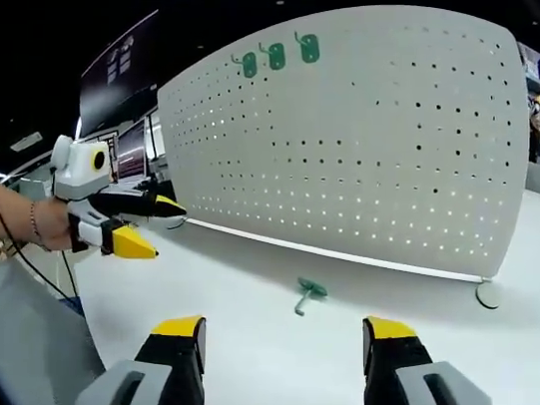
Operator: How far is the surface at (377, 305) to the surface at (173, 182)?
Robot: I'd say 21.2 in.
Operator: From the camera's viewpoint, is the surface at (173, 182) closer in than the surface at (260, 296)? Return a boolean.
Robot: false
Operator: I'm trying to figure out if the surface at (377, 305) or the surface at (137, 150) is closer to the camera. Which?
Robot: The surface at (377, 305) is closest.
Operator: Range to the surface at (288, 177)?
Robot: About 12.6 in.
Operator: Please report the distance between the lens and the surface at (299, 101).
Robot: I'd say 10.5 in.
